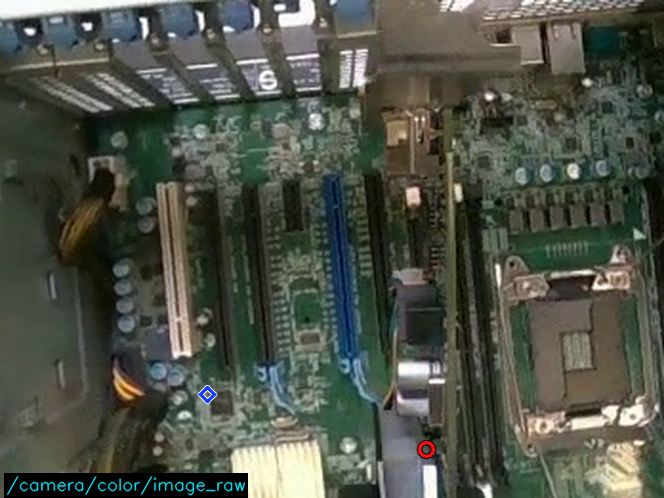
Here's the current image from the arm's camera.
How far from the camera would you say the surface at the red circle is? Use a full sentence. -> The surface at the red circle appears at a camera distance of 132 mm.
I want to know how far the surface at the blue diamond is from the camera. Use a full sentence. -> The camera is separated from the surface at the blue diamond by 382 mm.
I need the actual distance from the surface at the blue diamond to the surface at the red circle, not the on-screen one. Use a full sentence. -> Measured in 3D, the distance from the surface at the blue diamond to the surface at the red circle is 265 mm.
